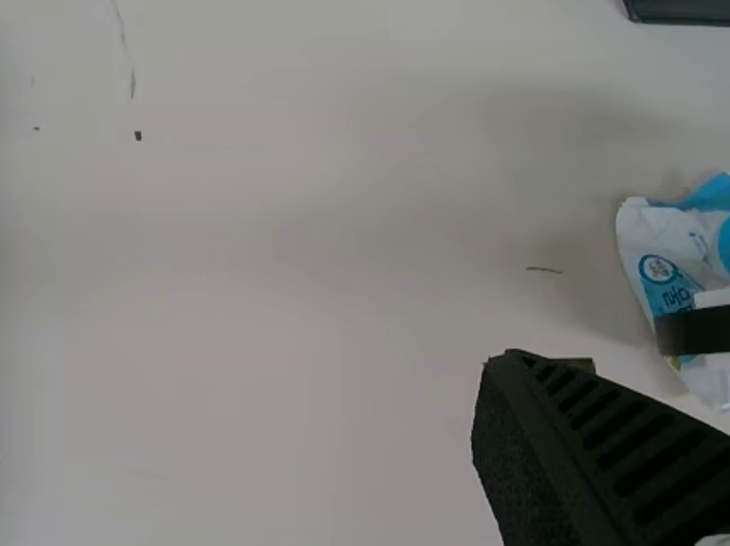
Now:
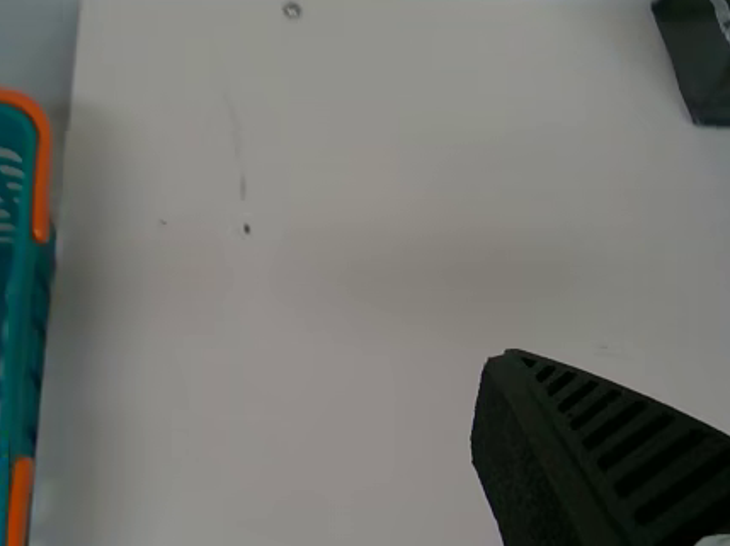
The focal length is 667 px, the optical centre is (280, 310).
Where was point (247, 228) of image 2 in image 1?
[139, 136]
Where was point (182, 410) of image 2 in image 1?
[68, 347]
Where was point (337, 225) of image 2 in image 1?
[244, 130]
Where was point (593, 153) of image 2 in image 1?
[524, 50]
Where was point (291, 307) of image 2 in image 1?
[192, 224]
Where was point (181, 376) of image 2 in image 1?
[64, 308]
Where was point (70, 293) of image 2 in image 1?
out of view
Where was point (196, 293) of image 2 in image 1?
[80, 211]
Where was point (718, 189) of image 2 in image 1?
[653, 89]
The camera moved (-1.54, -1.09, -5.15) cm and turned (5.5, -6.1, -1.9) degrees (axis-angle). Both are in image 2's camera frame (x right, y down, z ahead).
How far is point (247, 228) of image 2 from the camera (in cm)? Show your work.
Same point in image 1: (139, 136)
Lens distortion: small
Corrected for the turn = (139, 136) rotated by (-5.5, 6.1, 1.9) degrees = (218, 202)
Parallax in x = 218 - 247 = -29 px
Pixels from centre = 218 - 280 = -62 px
Depth = (focal length × move right - pixels from centre × move ahead) / parallax = (667 × (-1.54) - (-62) × (-5.15)) / (-29) = (-1027.18 - 319.3) / (-29) = -1346.48 / (-29) = 46.4 cm
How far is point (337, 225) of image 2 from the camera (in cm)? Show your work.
Same point in image 1: (244, 130)
Lens distortion: small
Corrected for the turn = (244, 130) rotated by (-5.5, 6.1, 1.9) degrees = (320, 197)
Parallax in y = 197 - 225 = -28 px
Pixels from centre = 197 - 310 = -113 px
Depth = (focal length × move down - pixels from centre × move ahead) / parallax = (667 × (-1.09) - (-113) × (-5.15)) / (-28) = (-727.03 - 581.95) / (-28) = -1308.98 / (-28) = 46.7 cm
